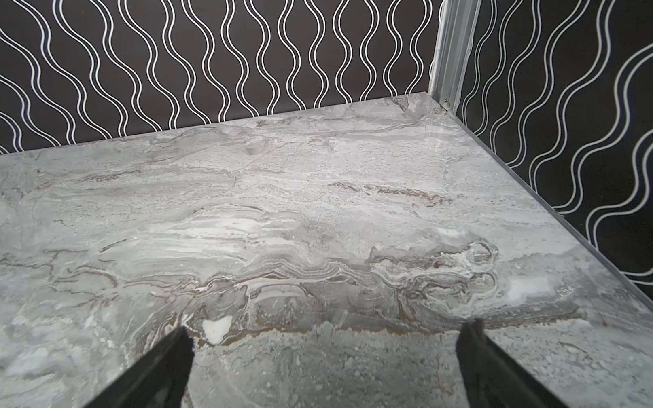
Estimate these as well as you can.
What is the Euclidean distance between the surface at 516,60 and the surface at 555,165 (cm)? Leave out the unit.
12.8
which is deeper the surface at 23,55 or the surface at 555,165
surface at 23,55
Tell which is farther away: the surface at 226,170 or the surface at 317,350.
surface at 226,170
What is the depth value of the surface at 516,60 (cm)? Leave out the unit.
32.5
What's the distance between the surface at 419,323 and the surface at 317,350 (cm)? Leave out the unit.
7.1
